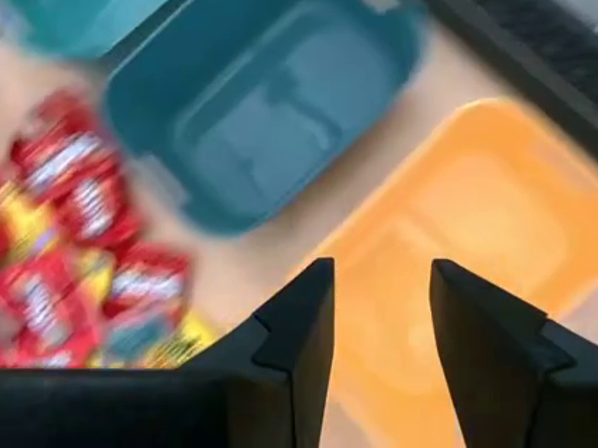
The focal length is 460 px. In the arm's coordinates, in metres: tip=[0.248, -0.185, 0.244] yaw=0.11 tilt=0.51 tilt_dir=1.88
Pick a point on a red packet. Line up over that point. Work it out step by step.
Red packet: pixel (151, 270)
Spot straight below the gripper: (393, 267)
Gap right in the picture ≈ -0.188 m
Gap up in the picture ≈ -0.003 m
Picture right, in the arm's axes = (cos(yaw), sin(yaw)) = (cos(0.11), sin(0.11)) = (0.994, 0.110)
Picture up, in the arm's axes = (-sin(yaw), cos(yaw)) = (-0.110, 0.994)
Move = gap right · picture right + gap up · picture up = -0.188 · (0.994, 0.110) + (-0.003) · (-0.110, 0.994) = (-0.187, -0.024) m
New position = tip + move = (0.248, -0.185) + (-0.187, -0.024) = (0.061, -0.209) m
Length of the move = √((-0.187)² + (-0.024)²) = 0.189 m
Lined up already (within 0.02 m)? 0.189 ≥ 0.02, so no
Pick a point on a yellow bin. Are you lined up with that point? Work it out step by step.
Yellow bin: pixel (500, 201)
Spot straight below the gripper: (393, 267)
Gap right in the picture ≈ 0.081 m
Gap up in the picture ≈ 0.050 m
Picture right, in the arm's axes = (cos(yaw), sin(yaw)) = (cos(0.11), sin(0.11)) = (0.994, 0.110)
Picture up, in the arm's axes = (-sin(yaw), cos(yaw)) = (-0.110, 0.994)
Move = gap right · picture right + gap up · picture up = 0.081 · (0.994, 0.110) + 0.050 · (-0.110, 0.994) = (0.075, 0.059) m
New position = tip + move = (0.248, -0.185) + (0.075, 0.059) = (0.323, -0.126) m
Length of the move = √(0.075² + 0.059²) = 0.095 m
Lined up (within 0.02 m)? 0.095 ≥ 0.02, so no
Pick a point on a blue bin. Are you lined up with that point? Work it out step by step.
Blue bin: pixel (262, 78)
Spot straight below the gripper: (393, 267)
Gap right in the picture ≈ -0.105 m
Gap up in the picture ≈ 0.152 m
Picture right, in the arm's axes = (cos(yaw), sin(yaw)) = (cos(0.11), sin(0.11)) = (0.994, 0.110)
Picture up, in the arm's axes = (-sin(yaw), cos(yaw)) = (-0.110, 0.994)
Move = gap right · picture right + gap up · picture up = -0.105 · (0.994, 0.110) + 0.152 · (-0.110, 0.994) = (-0.121, 0.140) m
New position = tip + move = (0.248, -0.185) + (-0.121, 0.140) = (0.127, -0.045) m
Length of the move = √((-0.121)² + 0.140²) = 0.185 m
Lined up (within 0.02 m)? 0.185 ≥ 0.02, so no
